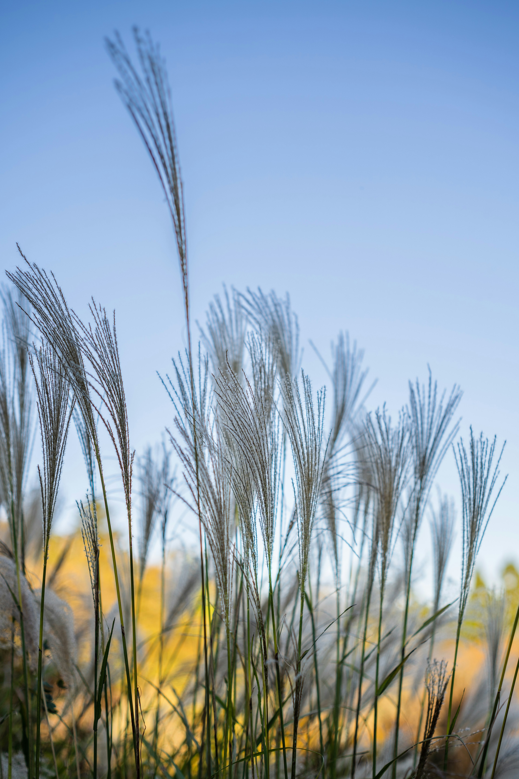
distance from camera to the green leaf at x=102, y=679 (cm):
83.0
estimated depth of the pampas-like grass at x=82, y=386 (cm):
83.6
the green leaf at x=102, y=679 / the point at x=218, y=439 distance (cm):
37.6
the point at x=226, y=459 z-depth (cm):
88.1
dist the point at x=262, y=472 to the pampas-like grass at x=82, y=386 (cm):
28.2
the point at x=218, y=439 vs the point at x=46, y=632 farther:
point at x=46, y=632
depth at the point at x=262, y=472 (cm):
83.1
